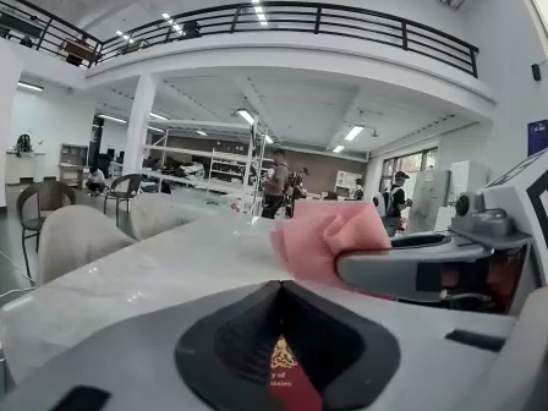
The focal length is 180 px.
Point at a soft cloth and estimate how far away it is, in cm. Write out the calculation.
Pixel: (322, 231)
Endpoints: (290, 272), (368, 203)
Size in pixels = √((368 - 290)² + (272 - 203)²) = 104 px
Actual size ≈ 8.7 cm
Depth = focal length · actual size / size in pixels = 180 · 8.7 / 104 = 15.1 cm
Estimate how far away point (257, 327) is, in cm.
7.5
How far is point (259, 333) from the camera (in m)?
0.077
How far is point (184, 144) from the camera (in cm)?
496.7
